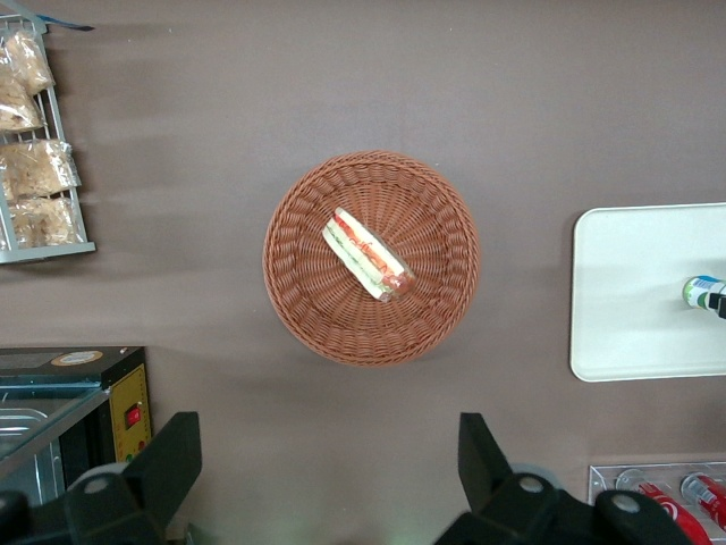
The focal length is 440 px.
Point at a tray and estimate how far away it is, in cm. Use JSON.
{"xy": [634, 295], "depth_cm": 63.8}
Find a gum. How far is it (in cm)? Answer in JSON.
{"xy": [701, 292], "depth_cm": 59.4}
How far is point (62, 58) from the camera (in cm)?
57.1
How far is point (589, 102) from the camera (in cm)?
59.6
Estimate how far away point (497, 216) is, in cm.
62.1
